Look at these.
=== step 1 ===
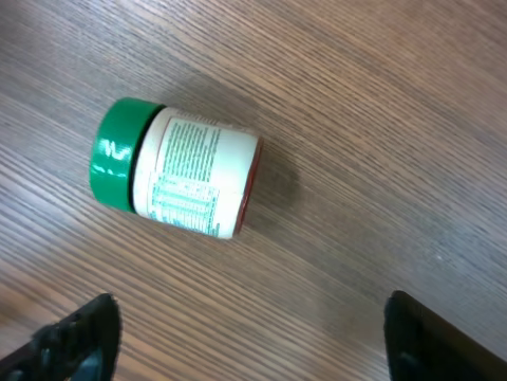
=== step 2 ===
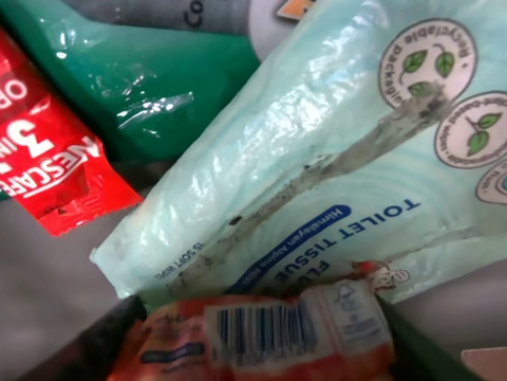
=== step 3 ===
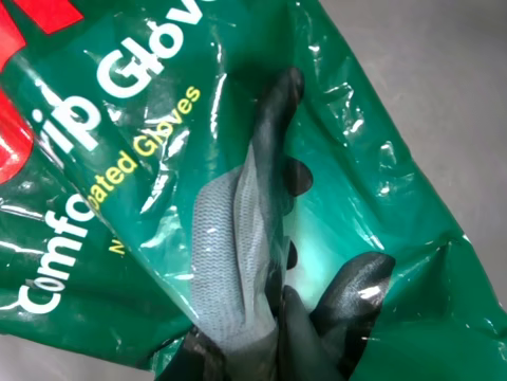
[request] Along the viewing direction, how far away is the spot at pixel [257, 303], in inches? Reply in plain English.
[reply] Seen from the camera, the spot at pixel [257, 303] lies at a depth of 2.9 in.
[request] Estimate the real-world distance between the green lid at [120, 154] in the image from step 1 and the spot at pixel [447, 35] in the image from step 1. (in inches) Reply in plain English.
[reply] The actual distance between the green lid at [120, 154] in the image from step 1 and the spot at pixel [447, 35] in the image from step 1 is close to 8.0 in.
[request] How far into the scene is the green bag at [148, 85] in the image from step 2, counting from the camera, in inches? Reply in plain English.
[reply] By my estimate, the green bag at [148, 85] in the image from step 2 is 3.1 in from the camera.
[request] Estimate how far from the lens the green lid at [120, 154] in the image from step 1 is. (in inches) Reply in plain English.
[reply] From where the picture was taken, the green lid at [120, 154] in the image from step 1 is about 6.9 in away.
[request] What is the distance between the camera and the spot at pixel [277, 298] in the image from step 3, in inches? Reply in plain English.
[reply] The depth of the spot at pixel [277, 298] in the image from step 3 is 3.2 in.
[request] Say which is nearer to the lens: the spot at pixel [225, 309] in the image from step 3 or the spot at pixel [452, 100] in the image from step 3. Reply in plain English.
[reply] Between the spot at pixel [225, 309] in the image from step 3 and the spot at pixel [452, 100] in the image from step 3, the one closer to the camera is the spot at pixel [225, 309] in the image from step 3.
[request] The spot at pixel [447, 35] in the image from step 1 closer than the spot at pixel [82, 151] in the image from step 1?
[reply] Yes
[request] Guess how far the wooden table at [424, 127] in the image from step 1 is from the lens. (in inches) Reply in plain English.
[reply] The z-distance from the camera to the wooden table at [424, 127] in the image from step 1 is 8.8 in.
